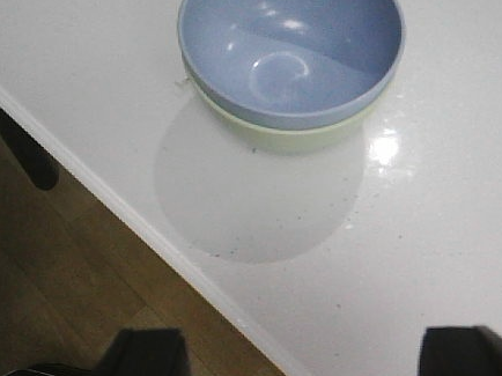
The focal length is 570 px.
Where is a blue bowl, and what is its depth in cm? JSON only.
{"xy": [290, 36], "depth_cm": 40.4}
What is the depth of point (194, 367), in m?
1.075
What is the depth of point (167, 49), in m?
0.421
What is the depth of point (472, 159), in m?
0.390
